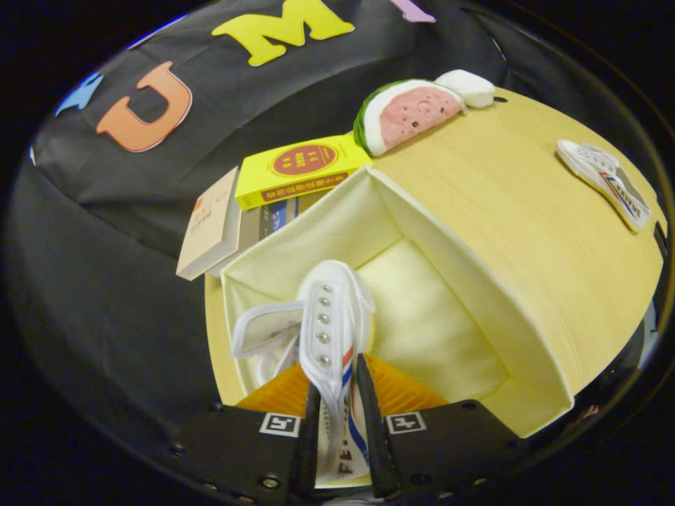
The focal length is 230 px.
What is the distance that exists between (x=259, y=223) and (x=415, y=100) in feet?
1.414

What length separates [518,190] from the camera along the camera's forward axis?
26.2 centimetres

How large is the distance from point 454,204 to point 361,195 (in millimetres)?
193

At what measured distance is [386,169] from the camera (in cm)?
42.5

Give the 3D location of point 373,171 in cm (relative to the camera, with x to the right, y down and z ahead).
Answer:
(3.1, -8.3, 18.7)

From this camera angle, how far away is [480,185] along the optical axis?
303 mm

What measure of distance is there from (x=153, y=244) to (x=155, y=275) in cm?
15.1

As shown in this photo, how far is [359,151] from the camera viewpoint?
42.4 cm

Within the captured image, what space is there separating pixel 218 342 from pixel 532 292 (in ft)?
1.819

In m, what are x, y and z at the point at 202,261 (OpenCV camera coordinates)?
(-0.258, 0.016, 0.376)

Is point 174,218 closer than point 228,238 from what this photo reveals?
No

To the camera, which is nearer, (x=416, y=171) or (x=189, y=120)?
(x=416, y=171)

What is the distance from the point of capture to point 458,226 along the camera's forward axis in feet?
0.952

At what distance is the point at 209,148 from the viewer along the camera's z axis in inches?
21.18

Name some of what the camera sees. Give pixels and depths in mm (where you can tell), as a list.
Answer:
- wooden table (519, 211): 247 mm
- white canvas shoe (331, 320)
- plush watermelon slice (410, 112): 354 mm
- open cream storage box (440, 300): 248 mm

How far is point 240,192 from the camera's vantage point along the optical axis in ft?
1.256

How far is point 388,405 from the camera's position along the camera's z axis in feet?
0.244

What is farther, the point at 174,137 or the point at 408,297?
the point at 174,137
